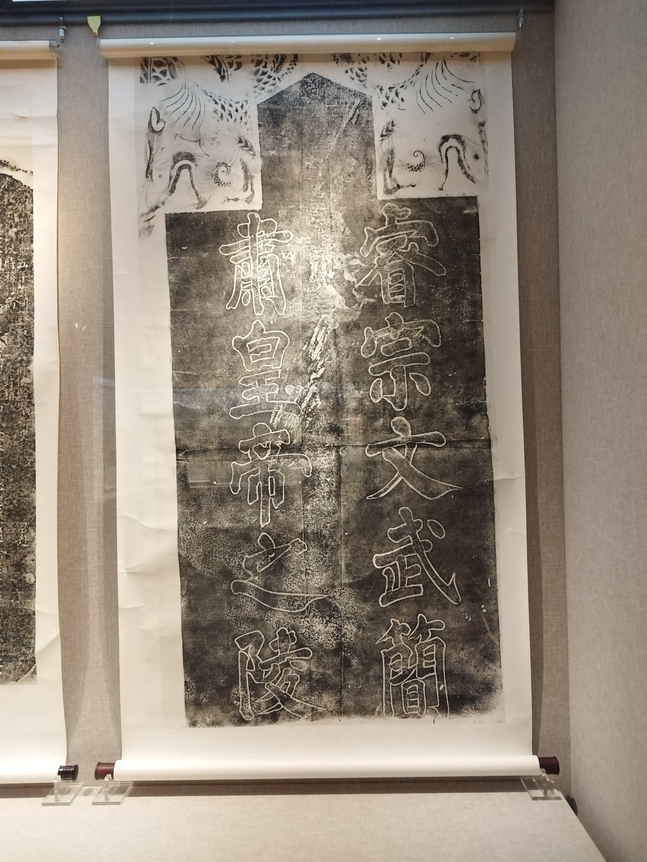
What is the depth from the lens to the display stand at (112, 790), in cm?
173.4
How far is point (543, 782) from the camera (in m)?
1.68
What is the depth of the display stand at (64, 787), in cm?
173.6
